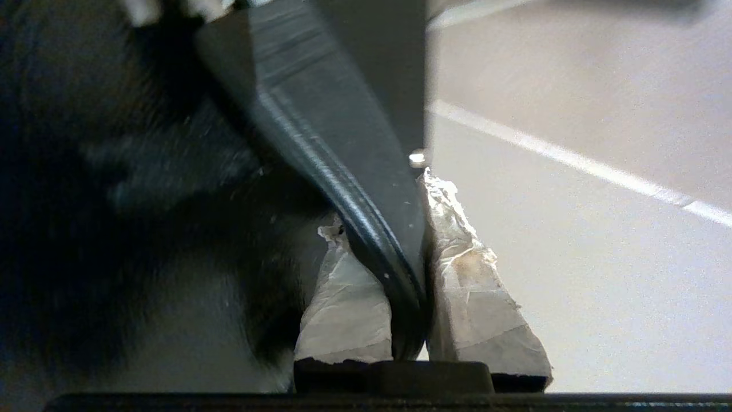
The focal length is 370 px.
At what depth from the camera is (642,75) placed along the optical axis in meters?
0.266

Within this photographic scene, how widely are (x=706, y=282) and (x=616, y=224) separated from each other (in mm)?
90

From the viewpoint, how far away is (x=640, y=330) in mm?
355

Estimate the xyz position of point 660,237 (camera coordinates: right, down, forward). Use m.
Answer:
(0.299, 0.030, 0.375)

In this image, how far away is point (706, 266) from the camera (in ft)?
1.154

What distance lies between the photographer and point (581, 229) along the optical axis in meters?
0.417

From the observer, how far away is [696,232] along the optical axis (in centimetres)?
36.3

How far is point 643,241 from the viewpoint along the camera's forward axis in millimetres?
381

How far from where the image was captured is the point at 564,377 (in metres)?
0.366

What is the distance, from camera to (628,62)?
0.262 m

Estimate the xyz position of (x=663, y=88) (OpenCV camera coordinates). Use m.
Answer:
(0.215, -0.087, 0.267)

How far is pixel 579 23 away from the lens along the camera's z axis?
0.843ft

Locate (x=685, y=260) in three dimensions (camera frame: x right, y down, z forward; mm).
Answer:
(312, 51, 360)
